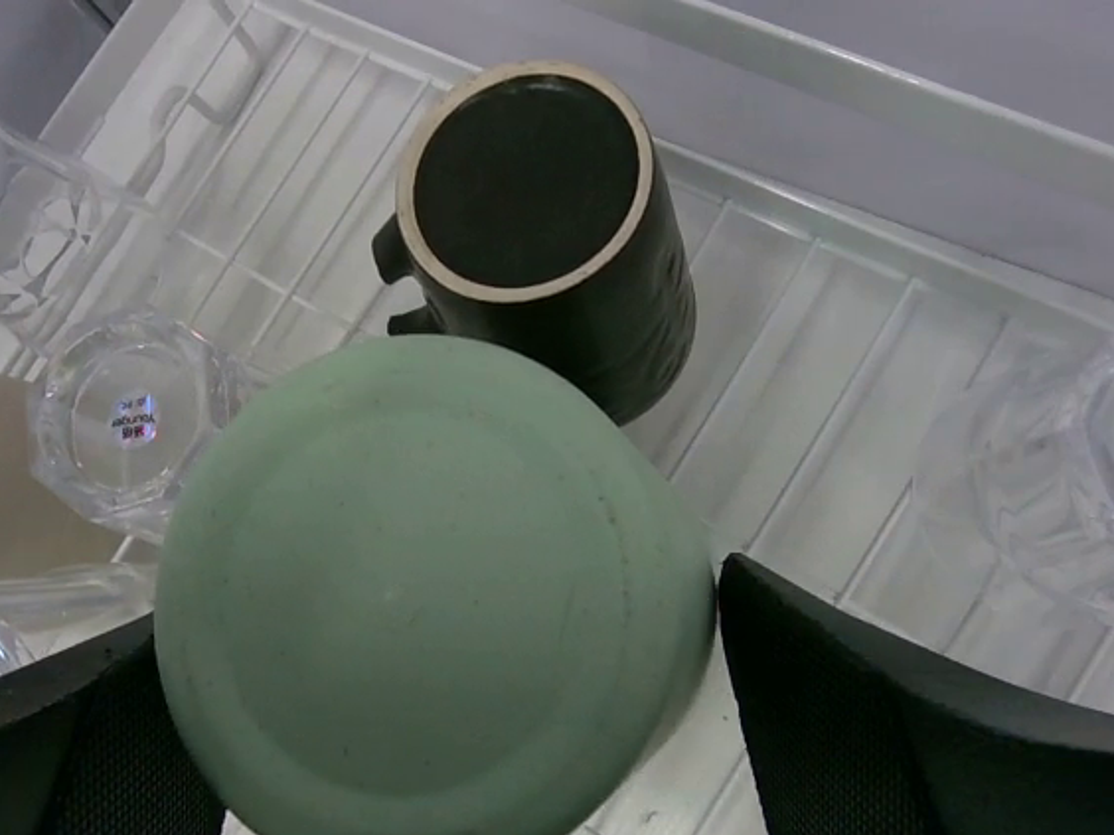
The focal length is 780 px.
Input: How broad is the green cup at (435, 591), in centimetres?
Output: 6.4 centimeters
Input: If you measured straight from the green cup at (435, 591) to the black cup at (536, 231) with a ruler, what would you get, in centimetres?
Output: 8.8 centimeters
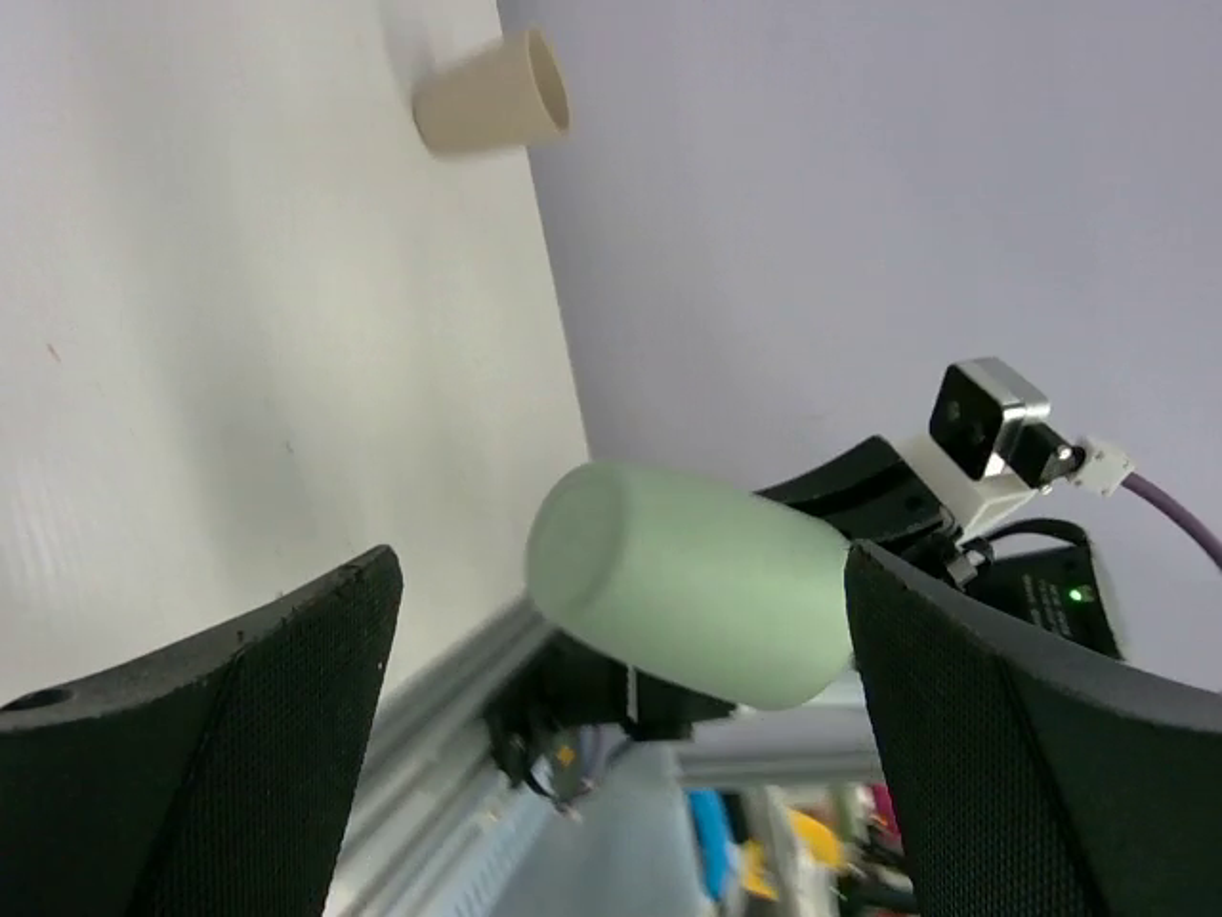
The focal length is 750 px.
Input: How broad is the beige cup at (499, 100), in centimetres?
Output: 7.1 centimeters
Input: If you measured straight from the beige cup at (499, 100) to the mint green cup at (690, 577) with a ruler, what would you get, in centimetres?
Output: 44.5 centimeters
